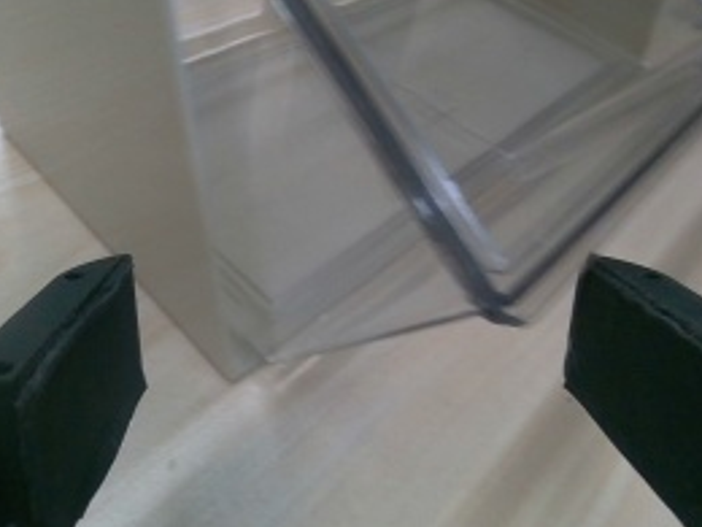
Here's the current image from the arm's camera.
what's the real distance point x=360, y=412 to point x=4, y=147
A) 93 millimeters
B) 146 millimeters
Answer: B
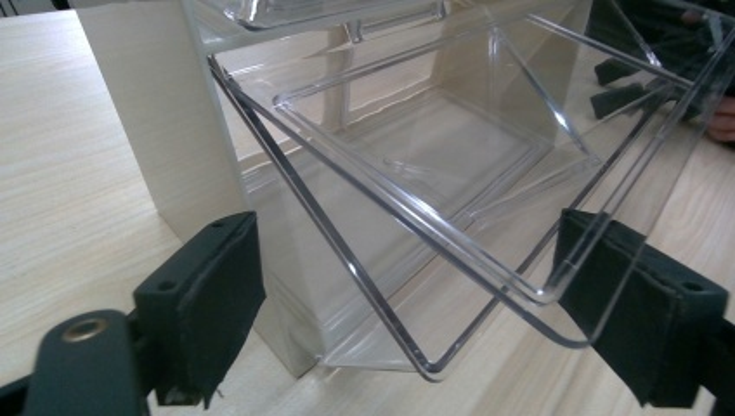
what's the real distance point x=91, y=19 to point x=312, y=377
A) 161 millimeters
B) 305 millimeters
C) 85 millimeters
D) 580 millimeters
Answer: A
